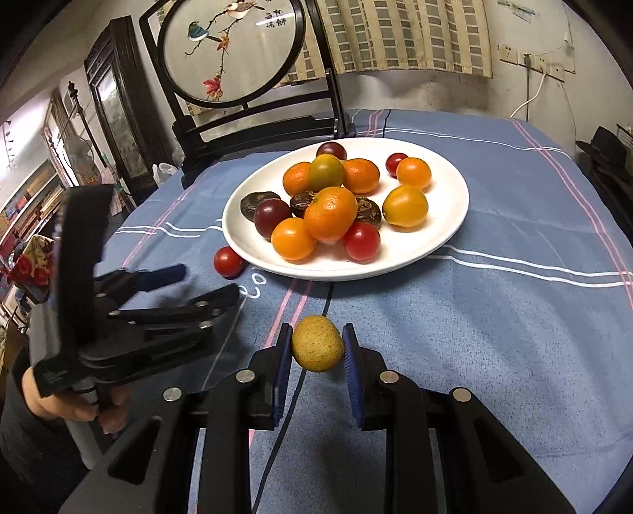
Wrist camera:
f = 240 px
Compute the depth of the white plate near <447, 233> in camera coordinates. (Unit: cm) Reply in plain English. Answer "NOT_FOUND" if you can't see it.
The white plate near <447, 233> sits about 16 centimetres away.
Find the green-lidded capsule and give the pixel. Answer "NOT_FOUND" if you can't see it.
NOT_FOUND
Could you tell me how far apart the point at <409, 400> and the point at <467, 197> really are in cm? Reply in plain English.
Close to 19 centimetres.
